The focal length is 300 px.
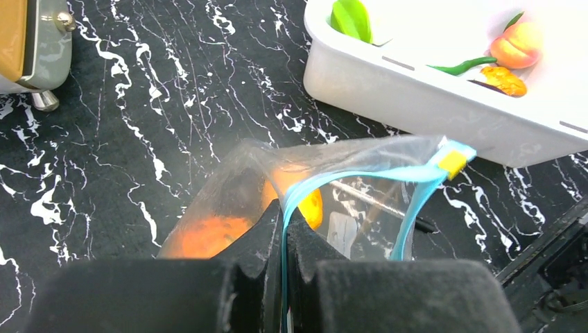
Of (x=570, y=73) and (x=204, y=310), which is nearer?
(x=204, y=310)

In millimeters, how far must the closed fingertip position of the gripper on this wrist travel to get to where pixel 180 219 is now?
241

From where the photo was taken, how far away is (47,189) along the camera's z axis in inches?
13.21

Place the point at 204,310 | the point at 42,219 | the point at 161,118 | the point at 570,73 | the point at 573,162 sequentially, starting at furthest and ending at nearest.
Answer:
the point at 573,162 → the point at 570,73 → the point at 161,118 → the point at 42,219 → the point at 204,310

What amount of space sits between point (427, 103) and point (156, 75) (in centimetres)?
35.6

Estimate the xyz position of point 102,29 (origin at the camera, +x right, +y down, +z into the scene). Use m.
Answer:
(-0.264, -0.198, 0.420)

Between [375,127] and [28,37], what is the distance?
424mm

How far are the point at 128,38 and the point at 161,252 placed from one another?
1.004 feet

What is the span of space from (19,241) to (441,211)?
1.681 ft

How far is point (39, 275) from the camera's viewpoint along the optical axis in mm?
306

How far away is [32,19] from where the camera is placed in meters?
0.301

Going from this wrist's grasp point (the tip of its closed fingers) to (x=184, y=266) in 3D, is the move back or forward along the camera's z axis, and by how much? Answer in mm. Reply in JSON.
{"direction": "back", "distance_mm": 115}

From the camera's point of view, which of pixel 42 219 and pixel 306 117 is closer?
pixel 42 219

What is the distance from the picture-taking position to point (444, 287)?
0.032m

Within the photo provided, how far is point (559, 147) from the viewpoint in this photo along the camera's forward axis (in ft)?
1.200

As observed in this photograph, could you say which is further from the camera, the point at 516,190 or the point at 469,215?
the point at 516,190

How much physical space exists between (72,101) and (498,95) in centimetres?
50.2

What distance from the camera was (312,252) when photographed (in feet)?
0.280

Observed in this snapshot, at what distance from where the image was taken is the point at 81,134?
0.364 meters

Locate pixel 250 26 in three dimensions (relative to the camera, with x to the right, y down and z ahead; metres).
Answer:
(-0.060, -0.225, 0.472)

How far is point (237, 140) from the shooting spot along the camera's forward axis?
40.0 centimetres

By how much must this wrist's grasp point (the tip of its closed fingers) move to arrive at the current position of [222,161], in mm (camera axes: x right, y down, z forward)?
(-82, -28, 234)

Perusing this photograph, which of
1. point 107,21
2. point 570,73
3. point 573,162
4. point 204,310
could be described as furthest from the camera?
point 573,162

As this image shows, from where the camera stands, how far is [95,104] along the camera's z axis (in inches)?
14.96

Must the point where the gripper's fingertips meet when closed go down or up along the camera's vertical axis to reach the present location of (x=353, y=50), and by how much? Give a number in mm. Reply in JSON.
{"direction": "up", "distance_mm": 138}

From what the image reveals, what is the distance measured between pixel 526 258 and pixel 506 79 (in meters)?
0.297

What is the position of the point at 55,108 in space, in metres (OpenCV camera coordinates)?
(-0.290, -0.075, 0.368)
